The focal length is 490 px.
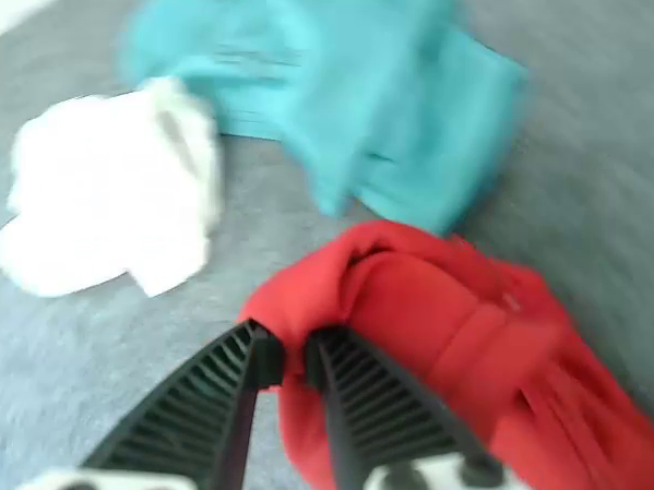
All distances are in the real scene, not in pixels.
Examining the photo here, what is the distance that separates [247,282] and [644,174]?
0.748ft

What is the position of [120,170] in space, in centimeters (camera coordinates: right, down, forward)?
(-13.0, -4.7, 30.9)

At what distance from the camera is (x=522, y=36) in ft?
0.94

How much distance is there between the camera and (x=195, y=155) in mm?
309

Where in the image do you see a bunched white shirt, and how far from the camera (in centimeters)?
[113, 198], 31.2 centimeters

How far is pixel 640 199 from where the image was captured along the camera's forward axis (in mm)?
251

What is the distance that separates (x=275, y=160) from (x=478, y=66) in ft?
0.45

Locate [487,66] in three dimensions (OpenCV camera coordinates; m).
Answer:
(0.088, -0.099, 0.274)

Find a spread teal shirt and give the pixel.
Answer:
(353, 99)

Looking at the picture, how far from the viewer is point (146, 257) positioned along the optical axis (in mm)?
320

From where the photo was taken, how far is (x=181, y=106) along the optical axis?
0.29 meters

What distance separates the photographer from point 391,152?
0.940ft

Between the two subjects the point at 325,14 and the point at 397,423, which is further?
the point at 325,14

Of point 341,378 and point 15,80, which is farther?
point 15,80

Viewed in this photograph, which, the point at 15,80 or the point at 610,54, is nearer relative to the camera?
the point at 610,54

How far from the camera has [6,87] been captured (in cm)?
43.8

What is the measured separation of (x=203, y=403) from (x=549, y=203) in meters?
0.23

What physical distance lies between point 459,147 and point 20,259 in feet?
1.00

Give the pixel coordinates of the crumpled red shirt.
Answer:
[461, 339]

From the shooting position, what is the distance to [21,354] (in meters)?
0.36
